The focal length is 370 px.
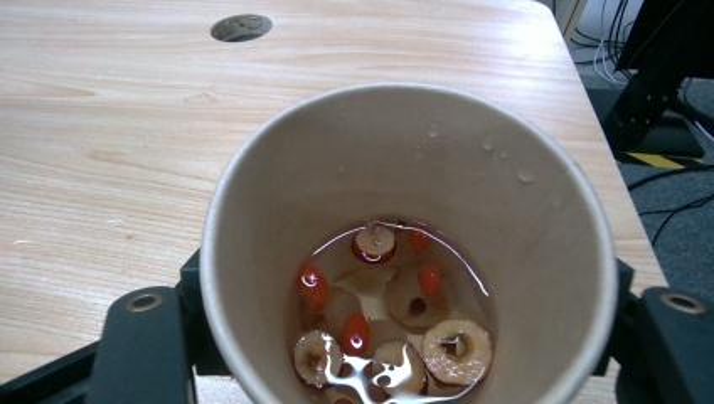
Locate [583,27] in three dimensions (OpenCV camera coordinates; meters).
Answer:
(0.932, -0.714, 1.488)

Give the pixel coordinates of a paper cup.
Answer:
[413, 253]

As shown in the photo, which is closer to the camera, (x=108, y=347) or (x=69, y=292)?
(x=108, y=347)

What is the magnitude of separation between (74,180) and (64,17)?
22.3 cm

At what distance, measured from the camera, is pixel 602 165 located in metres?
0.188

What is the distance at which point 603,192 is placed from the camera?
176 millimetres

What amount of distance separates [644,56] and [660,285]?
1.218 m

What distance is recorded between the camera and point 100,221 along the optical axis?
17.0 cm

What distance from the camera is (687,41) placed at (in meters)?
0.927

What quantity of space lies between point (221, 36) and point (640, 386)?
1.044 feet

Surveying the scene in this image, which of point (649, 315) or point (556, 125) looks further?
point (556, 125)

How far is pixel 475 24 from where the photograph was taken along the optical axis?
0.292m

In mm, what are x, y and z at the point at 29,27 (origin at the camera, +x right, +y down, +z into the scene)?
(-272, -145, 303)

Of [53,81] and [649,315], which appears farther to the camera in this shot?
[53,81]

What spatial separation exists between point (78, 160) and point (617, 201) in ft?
0.909

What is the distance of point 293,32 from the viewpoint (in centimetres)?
28.8

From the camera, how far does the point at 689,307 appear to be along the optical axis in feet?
0.202

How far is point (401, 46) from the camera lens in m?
0.271
